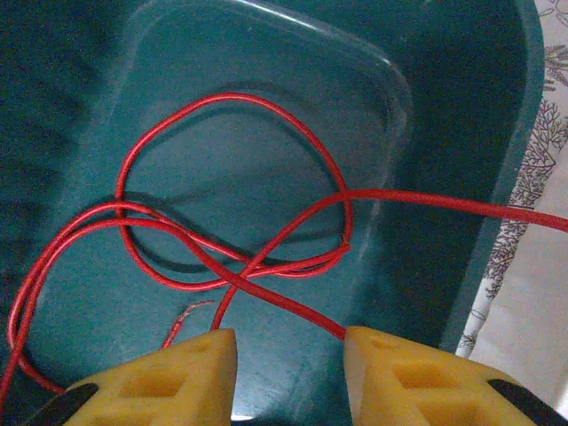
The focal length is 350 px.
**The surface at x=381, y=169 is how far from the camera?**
About 15.8 cm.

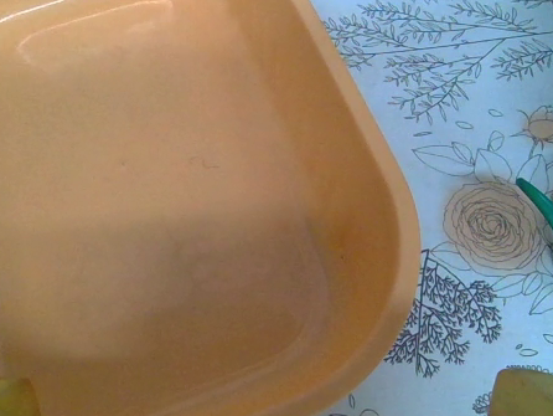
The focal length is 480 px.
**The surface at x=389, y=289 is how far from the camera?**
About 12.0 cm.

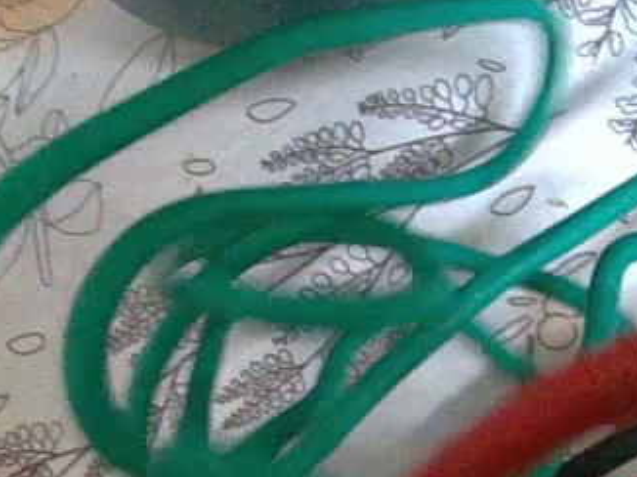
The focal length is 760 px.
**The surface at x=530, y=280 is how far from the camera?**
About 10.0 cm.

